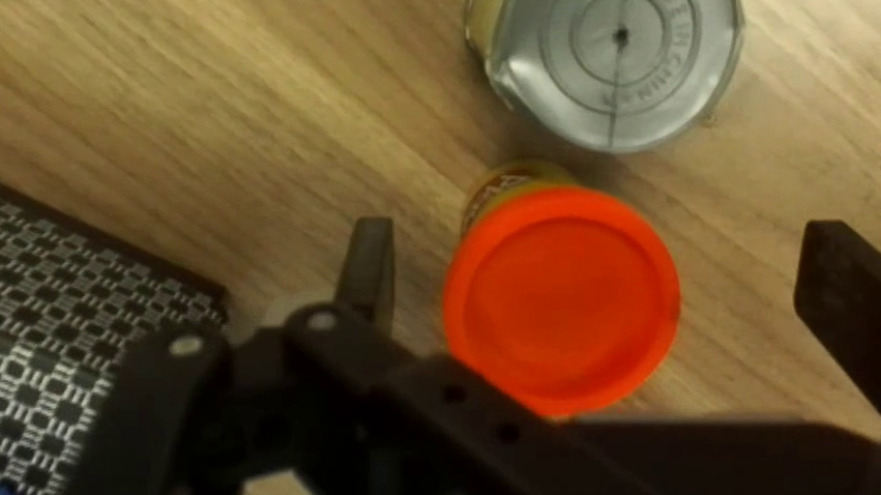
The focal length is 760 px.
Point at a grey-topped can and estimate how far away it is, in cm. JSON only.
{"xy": [601, 8], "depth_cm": 13.8}
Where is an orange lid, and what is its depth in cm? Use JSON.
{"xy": [560, 293], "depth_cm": 16.2}
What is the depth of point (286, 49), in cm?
19.9
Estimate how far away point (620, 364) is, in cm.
16.6
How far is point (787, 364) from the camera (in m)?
0.231
